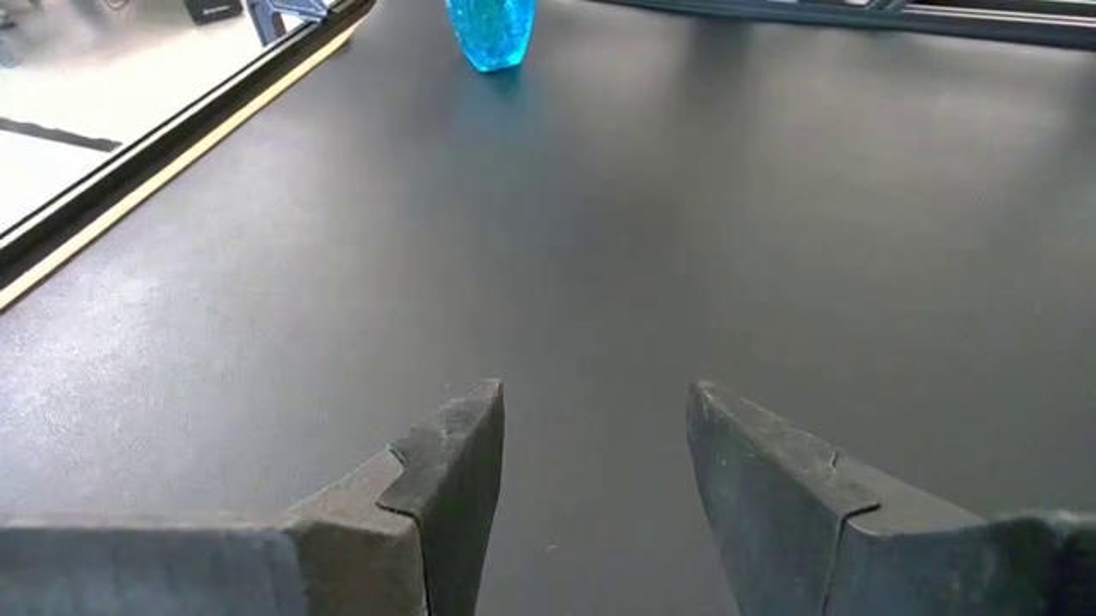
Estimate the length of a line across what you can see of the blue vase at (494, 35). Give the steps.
Physical size ≈ 6.5 cm
Edges: (456, 35), (530, 35)
Apparent size = 530 − 456 = 74 px
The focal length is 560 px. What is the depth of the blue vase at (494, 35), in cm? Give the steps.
Distance = focal length × physical size ÷ apparent size = 560 × 6.5 ÷ 74 = 49.2 cm
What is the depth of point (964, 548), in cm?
4.5
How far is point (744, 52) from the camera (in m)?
0.518
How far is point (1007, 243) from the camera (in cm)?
33.9
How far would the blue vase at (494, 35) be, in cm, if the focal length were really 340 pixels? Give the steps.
Distance = focal length × physical size ÷ apparent size = 340 × 6.5 ÷ 74 = 29.9 cm
